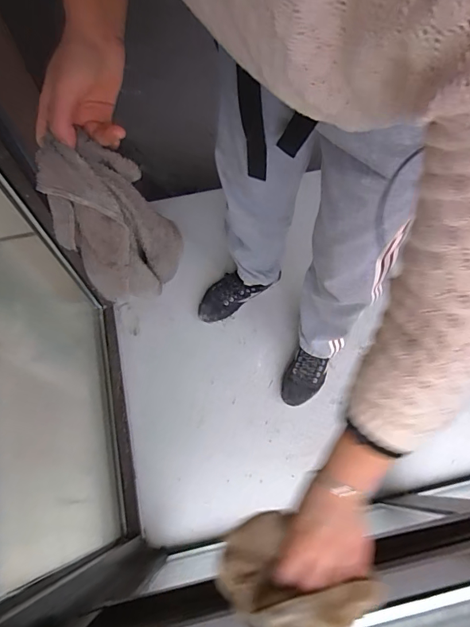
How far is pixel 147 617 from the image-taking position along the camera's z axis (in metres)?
0.46

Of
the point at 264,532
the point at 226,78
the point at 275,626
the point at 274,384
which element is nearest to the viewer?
the point at 275,626

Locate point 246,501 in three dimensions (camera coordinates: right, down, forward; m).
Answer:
(0.027, 0.448, 1.010)

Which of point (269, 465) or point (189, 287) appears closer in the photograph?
point (269, 465)

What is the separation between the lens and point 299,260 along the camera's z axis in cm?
117.5

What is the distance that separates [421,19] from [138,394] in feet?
3.41

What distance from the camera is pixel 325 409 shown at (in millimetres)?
1096

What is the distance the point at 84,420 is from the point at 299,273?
2.346ft

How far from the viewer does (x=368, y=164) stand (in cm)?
56.0

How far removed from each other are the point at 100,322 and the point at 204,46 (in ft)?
3.18

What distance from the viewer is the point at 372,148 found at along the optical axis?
0.55 metres

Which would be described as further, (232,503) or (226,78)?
(232,503)

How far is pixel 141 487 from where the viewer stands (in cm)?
102.0

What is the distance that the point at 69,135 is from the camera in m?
0.40

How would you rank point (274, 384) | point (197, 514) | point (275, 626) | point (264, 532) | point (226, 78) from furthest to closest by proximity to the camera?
point (274, 384), point (197, 514), point (226, 78), point (264, 532), point (275, 626)

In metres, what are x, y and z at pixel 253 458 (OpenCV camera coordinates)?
(0.047, 0.359, 1.049)

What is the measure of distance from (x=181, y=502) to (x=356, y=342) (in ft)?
2.00

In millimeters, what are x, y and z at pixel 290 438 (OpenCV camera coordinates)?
(141, 318, 1077)

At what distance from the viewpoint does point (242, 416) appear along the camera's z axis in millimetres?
1088

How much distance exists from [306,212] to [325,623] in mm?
961

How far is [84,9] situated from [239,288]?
0.79 m

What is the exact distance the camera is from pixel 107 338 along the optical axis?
1.15 metres

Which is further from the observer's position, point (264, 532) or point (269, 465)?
point (269, 465)
